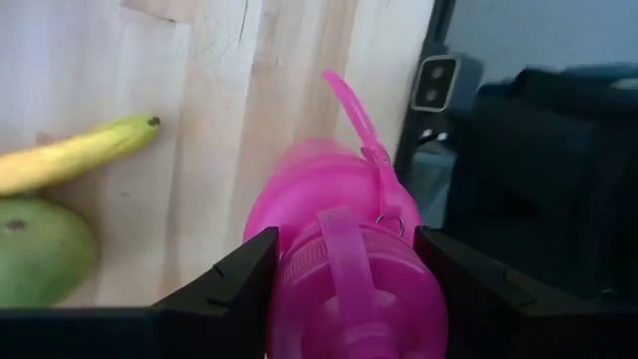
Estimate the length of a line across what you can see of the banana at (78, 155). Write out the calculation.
Actual size ~ 2.3 cm
Opposite edges: (73, 136), (84, 172)
Size in the image = sqrt((84 - 73)**2 + (172 - 136)**2) = 38 px
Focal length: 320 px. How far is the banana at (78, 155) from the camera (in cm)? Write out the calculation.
Distance from the camera = focal length * actual size / size in the image = 320 * 2.3 / 38 = 19.4 cm
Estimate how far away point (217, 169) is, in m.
0.258
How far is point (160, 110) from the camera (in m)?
0.235
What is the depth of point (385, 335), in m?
0.070
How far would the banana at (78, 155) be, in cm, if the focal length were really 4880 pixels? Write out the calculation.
Distance from the camera = focal length * actual size / size in the image = 4880 * 2.3 / 38 = 295.4 cm
